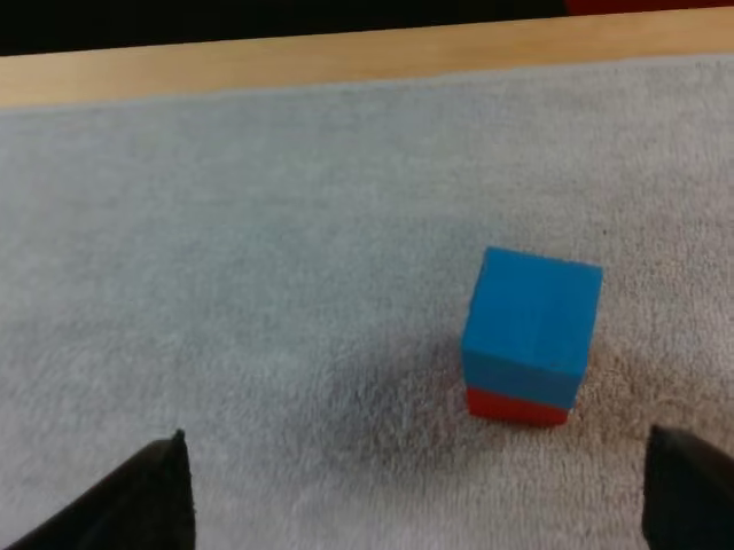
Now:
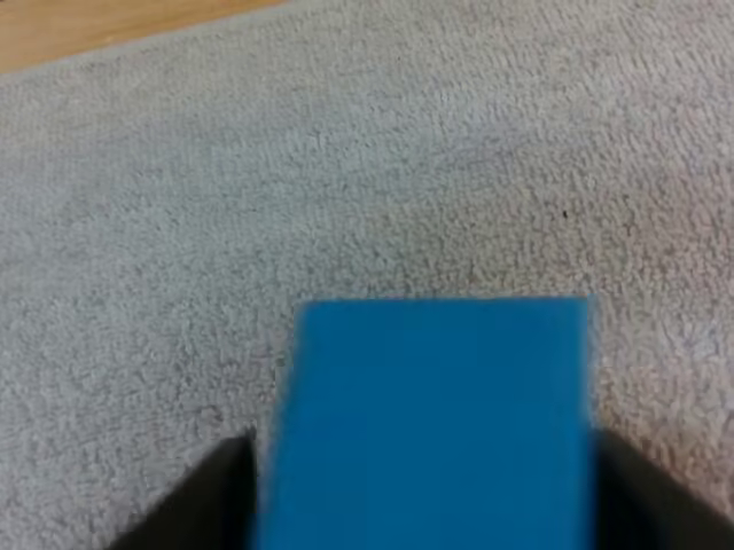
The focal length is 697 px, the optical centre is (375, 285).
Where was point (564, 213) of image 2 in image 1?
[604, 231]
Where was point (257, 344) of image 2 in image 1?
[417, 270]
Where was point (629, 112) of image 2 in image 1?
[657, 180]
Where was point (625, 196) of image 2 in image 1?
[642, 228]
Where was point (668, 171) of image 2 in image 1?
[670, 218]
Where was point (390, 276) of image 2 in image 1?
hidden
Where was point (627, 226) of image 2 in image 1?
[638, 245]
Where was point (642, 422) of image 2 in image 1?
[618, 349]
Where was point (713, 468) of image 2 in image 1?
[650, 378]
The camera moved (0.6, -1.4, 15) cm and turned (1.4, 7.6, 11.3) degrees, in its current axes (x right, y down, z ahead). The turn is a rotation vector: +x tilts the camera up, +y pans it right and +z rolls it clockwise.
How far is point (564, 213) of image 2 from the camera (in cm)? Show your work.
Match in image 1: (604, 231)
Lens distortion: small
Without the rotation = (604, 231) rotated by (-1.4, -7.6, -11.3) degrees = (493, 216)
Shift in x = 493 - 564 = -71 px
Pixels from centre = 493 - 375 = 118 px
Depth = (focal length · move right - pixels from centre · move ahead) / shift = (697 · 0.6 - 118 · 15) / (-71) = (418.2 - 1770) / (-71) = -1351.8 / (-71) = 19.0 cm
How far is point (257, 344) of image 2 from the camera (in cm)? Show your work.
Match in image 1: (417, 270)
Lens distortion: small
Without the rotation = (417, 270) rotated by (-1.4, -7.6, -11.3) degrees = (323, 288)
Shift in x = 323 - 257 = 66 px
Pixels from centre = 323 - 375 = -52 px
Depth = (focal length · move right - pixels from centre · move ahead) / shift = (697 · 0.6 - (-52) · 15) / 66 = (418.2 - (-780)) / 66 = 1198.2 / 66 = 18.2 cm
